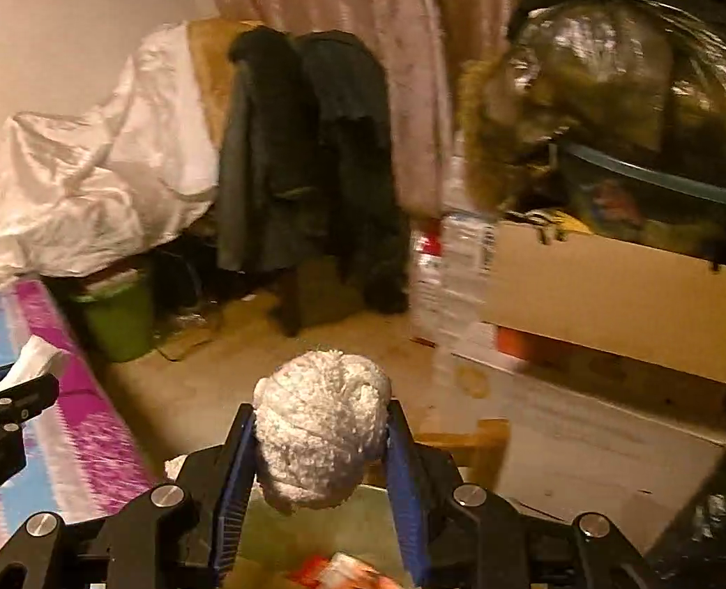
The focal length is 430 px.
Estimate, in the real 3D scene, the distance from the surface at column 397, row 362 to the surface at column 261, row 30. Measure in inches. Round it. 43 inches
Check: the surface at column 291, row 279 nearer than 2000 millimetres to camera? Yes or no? yes
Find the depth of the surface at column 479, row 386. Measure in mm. 663 millimetres
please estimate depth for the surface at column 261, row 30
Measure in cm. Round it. 101 centimetres
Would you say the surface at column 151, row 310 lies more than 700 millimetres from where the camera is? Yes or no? yes
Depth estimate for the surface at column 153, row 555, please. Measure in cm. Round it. 5 centimetres
